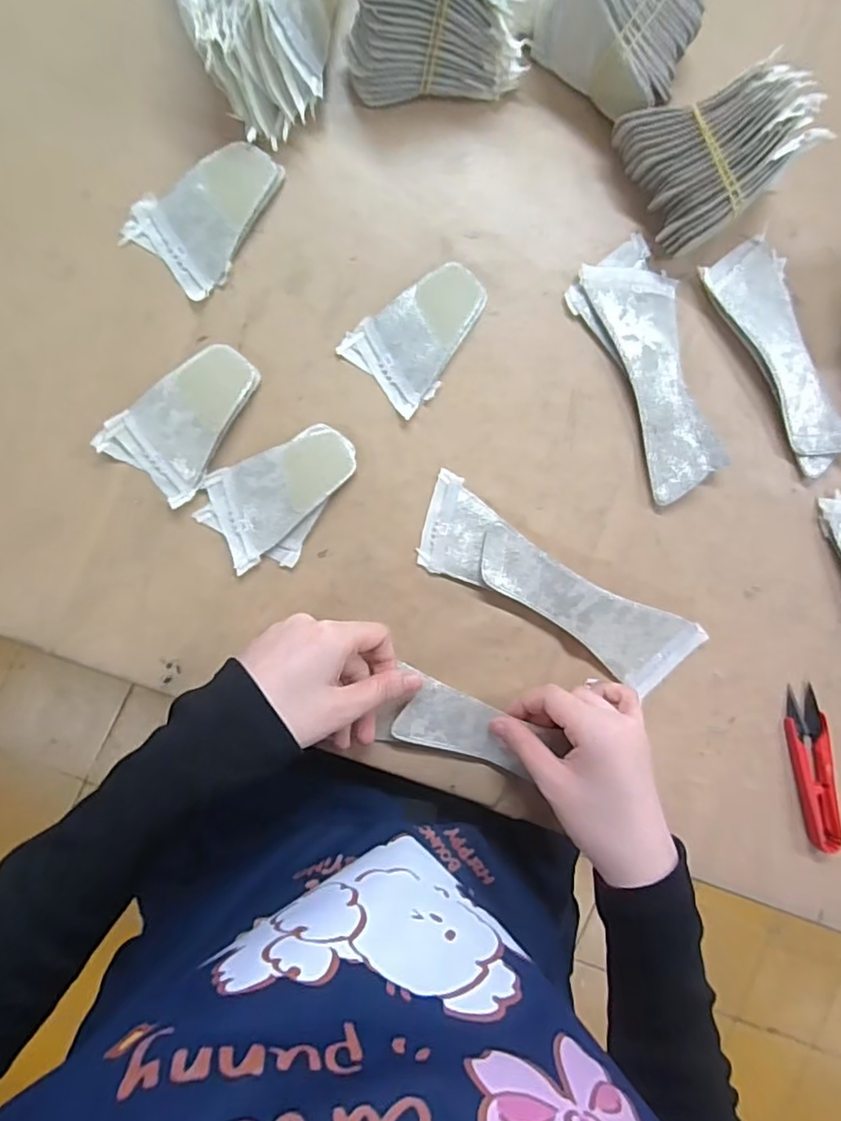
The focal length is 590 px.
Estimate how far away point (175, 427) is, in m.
0.35
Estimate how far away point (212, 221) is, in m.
0.36
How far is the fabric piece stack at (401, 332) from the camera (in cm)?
38.3
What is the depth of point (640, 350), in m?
0.40
